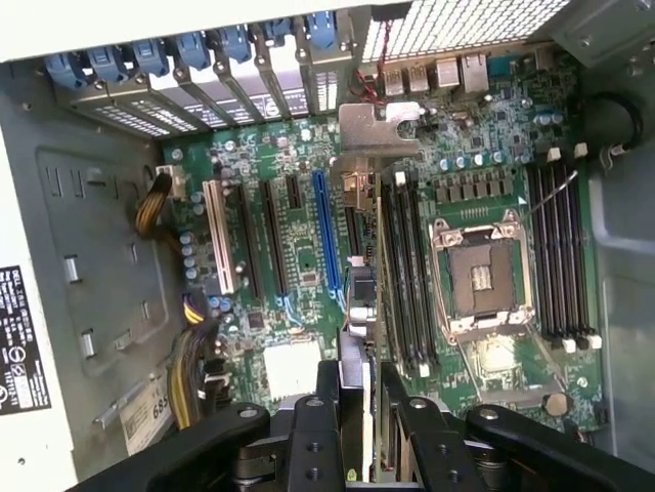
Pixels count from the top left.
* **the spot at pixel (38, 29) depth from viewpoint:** 15.3 cm
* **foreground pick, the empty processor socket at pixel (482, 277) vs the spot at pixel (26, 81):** The spot at pixel (26, 81)
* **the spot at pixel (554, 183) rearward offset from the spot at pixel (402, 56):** 4.3 cm
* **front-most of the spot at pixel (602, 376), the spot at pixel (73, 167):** The spot at pixel (73, 167)
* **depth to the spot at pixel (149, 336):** 26.3 cm
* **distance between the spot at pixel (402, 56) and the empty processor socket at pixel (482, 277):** 17.3 cm
